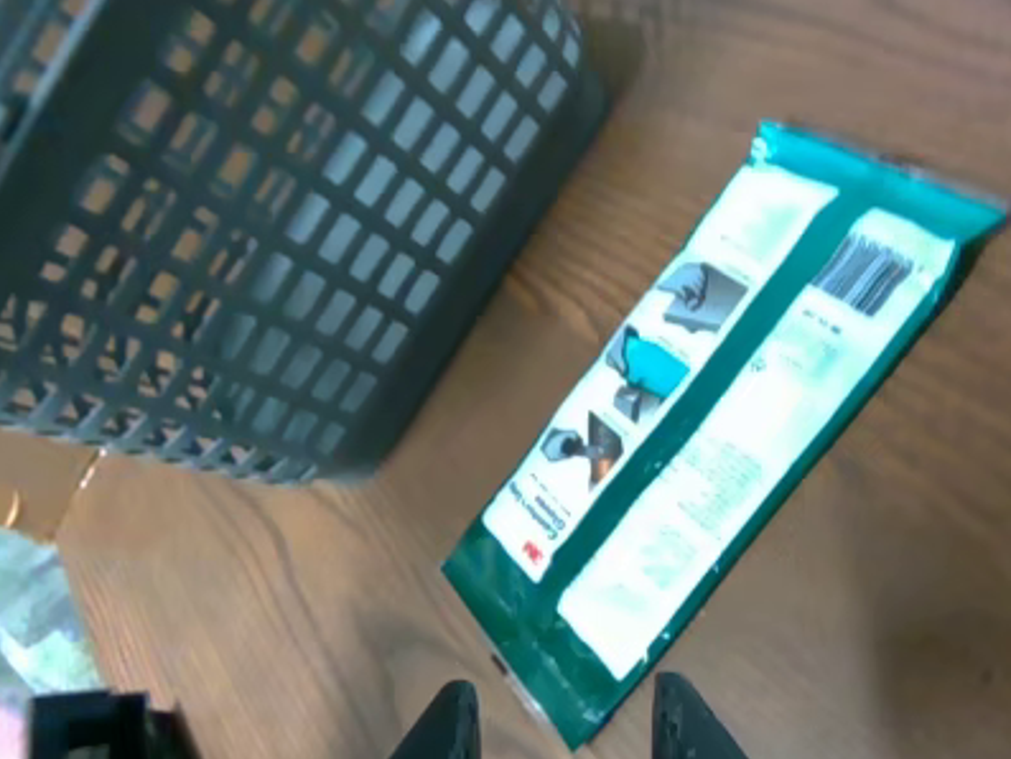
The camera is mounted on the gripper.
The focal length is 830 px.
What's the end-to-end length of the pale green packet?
30.4 cm
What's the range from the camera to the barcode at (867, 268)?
36.4 cm
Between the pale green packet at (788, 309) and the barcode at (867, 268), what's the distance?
3.8 cm
